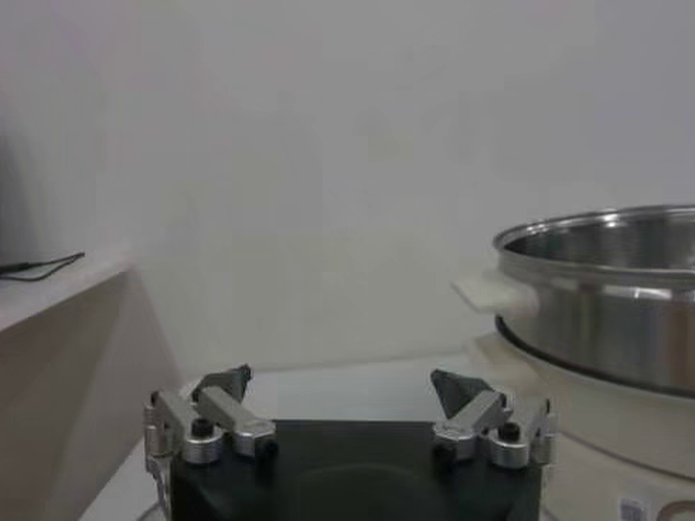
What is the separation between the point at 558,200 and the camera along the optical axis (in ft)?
2.217

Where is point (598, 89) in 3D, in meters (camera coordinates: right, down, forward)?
(0.339, -0.231, 0.644)

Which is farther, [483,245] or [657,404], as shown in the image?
[483,245]

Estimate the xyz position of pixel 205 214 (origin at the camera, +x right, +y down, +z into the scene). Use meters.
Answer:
(-0.217, -0.070, 0.702)

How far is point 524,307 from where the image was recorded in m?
0.329

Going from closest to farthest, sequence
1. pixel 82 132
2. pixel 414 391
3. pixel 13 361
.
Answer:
1. pixel 414 391
2. pixel 82 132
3. pixel 13 361

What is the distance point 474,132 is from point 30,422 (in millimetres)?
872

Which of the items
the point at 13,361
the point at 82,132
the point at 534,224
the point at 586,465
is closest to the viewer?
the point at 586,465

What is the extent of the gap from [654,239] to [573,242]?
79mm

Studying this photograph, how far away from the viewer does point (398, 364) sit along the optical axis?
699 millimetres

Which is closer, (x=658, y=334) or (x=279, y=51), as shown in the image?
(x=658, y=334)

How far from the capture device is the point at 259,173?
0.687m

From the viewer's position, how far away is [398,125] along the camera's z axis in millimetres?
667

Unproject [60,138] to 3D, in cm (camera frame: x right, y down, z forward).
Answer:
(-44.0, -18.7, 68.7)

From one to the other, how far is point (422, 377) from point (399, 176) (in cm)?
28.7

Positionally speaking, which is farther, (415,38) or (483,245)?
(483,245)

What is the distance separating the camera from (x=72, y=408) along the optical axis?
0.770 m

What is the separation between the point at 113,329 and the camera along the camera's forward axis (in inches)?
29.19

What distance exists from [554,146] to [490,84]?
0.408 feet

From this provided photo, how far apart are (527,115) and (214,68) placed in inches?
17.61

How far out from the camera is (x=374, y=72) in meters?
0.655

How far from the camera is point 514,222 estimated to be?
2.252 feet

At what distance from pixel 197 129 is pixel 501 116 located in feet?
1.434
